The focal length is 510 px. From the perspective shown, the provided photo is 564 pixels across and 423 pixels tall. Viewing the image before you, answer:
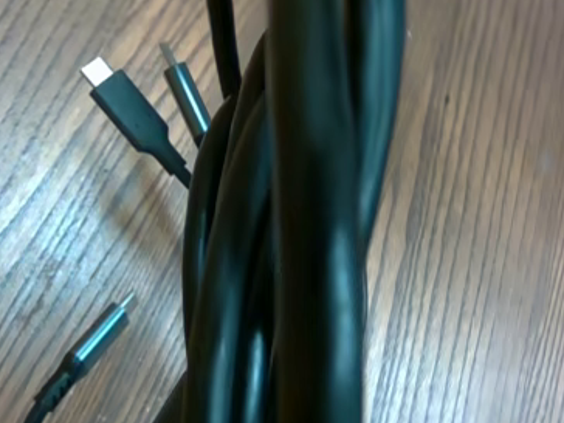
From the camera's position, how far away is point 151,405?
0.212m

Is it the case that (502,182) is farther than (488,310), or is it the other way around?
(502,182)

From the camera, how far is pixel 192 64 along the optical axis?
0.253 meters

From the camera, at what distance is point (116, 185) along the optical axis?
0.226m

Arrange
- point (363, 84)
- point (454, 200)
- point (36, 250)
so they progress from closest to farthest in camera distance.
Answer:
point (363, 84) < point (36, 250) < point (454, 200)

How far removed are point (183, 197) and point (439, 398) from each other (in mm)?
167

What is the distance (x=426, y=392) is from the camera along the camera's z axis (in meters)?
0.262

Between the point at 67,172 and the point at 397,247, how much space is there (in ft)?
0.560

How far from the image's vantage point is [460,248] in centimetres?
28.9

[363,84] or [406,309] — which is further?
[406,309]

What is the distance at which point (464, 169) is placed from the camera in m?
0.302

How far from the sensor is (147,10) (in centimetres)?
25.1

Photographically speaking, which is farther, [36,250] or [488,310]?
[488,310]

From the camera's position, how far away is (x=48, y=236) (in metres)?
0.211

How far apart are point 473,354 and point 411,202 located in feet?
0.291

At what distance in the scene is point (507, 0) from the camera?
347mm

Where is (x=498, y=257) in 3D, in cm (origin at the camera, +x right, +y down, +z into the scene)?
(12.4, 2.7, 29.8)

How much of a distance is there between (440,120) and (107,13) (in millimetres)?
194

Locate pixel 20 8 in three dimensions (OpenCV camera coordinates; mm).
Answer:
(-122, -95, 227)

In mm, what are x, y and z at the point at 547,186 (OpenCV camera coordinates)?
(165, -15, 324)

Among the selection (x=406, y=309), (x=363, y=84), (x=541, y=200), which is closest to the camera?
(x=363, y=84)

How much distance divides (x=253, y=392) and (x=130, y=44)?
22.2 centimetres

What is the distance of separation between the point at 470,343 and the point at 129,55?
233mm
